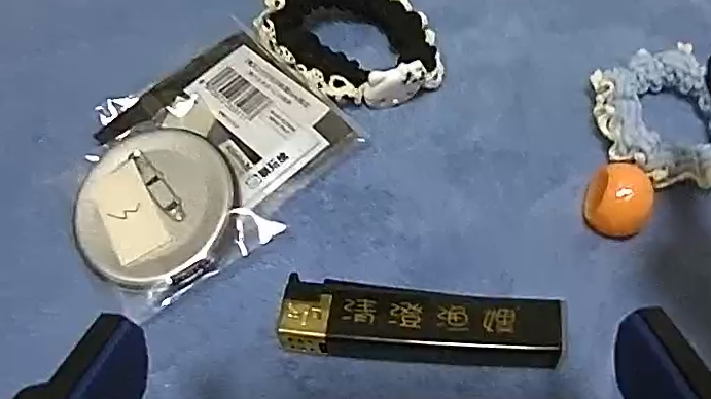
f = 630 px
[request] which direction does the light blue scrunchie at (668, 121) need to be dragged to reach the black scrunchie at (351, 46), right or left?
[reply] Left
[request] So in this shot, is the small orange ball right or left of the plastic bag at (184, 180)?
[reply] Right
[request] To reach the small orange ball in this image, which way should the light blue scrunchie at (668, 121) go vertically?
[reply] Down
[request] Is the black lighter less broad than 4 cm? Write 1 for yes and 0 for no.
[reply] 1
[request] Seen from the wrist camera, is moving the plastic bag at (184, 180) toward the black lighter a move to the right or to the left?
[reply] Right
[request] Image-space vertical direction of the black lighter relative to the plastic bag at (184, 180): up or down?
[reply] Down
